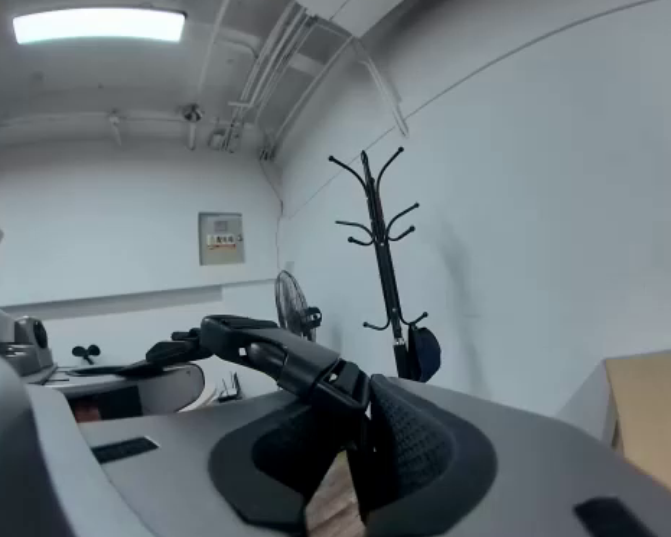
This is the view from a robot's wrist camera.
[request] please estimate depth for the spot at [406, 198]
Use feet. A rough figure will do. Leave out the unit.
[reply] 4
[request] I'd like the distance from the camera to the spot at [455, 259]. Use feet. A rough figure will do. Leave out the unit.
[reply] 3
[request] depth of the spot at [296, 246]
Use feet. A rough figure will do. Leave out the unit.
[reply] 8
[request] closest to cam between the spot at [277, 202] and the spot at [344, 110]?
[reply] spot at [344, 110]
[request] What distance is the spot at [227, 201] from the camera at? Use feet. A rough figure will do. Leave out the unit.
[reply] 8
[request] Depth estimate for the spot at [235, 238], please. Use feet. A rough figure will do. Leave out the unit.
[reply] 8
